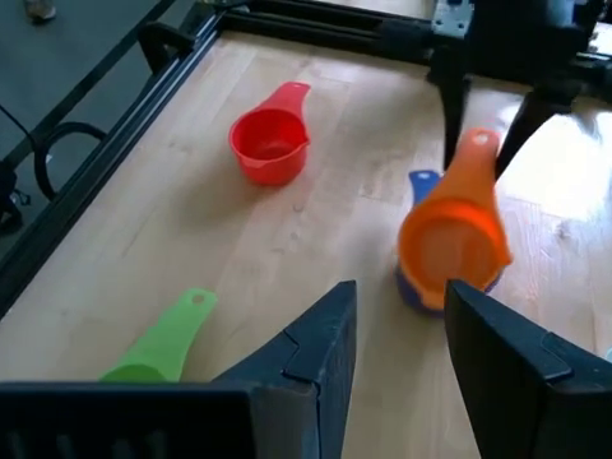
The red measuring cup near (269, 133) is the target; the vertical direction the handle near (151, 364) needs to travel in the image is up.
In the image, the red measuring cup is, relative to the handle, on the right.
Pushing the handle to the red measuring cup moves it, in depth from the camera, farther
